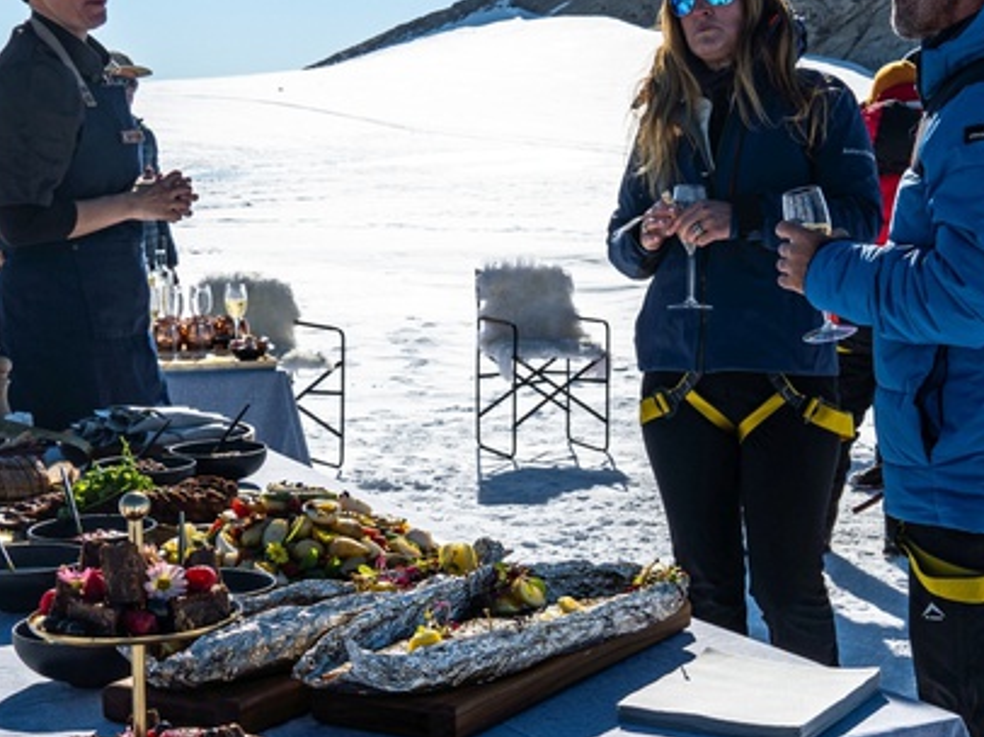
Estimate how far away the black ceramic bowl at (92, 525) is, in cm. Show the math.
Edges: (28, 533), (155, 522)
Real size ~ 21.3 cm
Size in the image = sqrt((155 - 28)**2 + (533 - 522)**2) = 127 px
Focal length ~ 1750 px
Depth = focal length * real size / size in the image = 1750 * 21.3 / 127 = 293.5 cm
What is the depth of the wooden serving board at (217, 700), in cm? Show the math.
Edges: (102, 709), (308, 700)
Real size ~ 25.1 cm
Size in the image = sqrt((308 - 102)**2 + (709 - 700)**2) = 206 px
Depth = focal length * real size / size in the image = 1750 * 25.1 / 206 = 213.2 cm
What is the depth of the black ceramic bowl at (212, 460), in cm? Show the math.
Edges: (174, 455), (259, 441)
Real size ~ 18.3 cm
Size in the image = sqrt((259 - 174)**2 + (455 - 441)**2) = 86 px
Depth = focal length * real size / size in the image = 1750 * 18.3 / 86 = 372.4 cm
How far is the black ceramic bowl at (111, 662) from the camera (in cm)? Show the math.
Edges: (12, 649), (272, 589)
Real size ~ 34.3 cm
Size in the image = sqrt((272 - 12)**2 + (649 - 589)**2) = 267 px
Depth = focal length * real size / size in the image = 1750 * 34.3 / 267 = 224.8 cm
